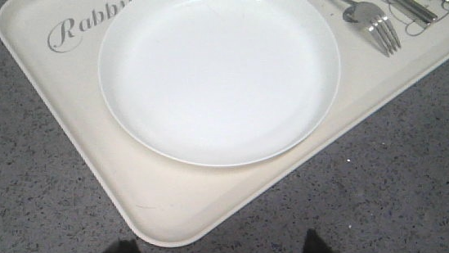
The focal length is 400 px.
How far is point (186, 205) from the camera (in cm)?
28.1
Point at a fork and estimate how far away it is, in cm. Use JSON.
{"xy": [363, 12], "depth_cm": 34.5}
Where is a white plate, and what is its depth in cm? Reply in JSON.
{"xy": [214, 82], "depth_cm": 32.2}
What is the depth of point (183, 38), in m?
0.340
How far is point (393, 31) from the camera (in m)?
0.341
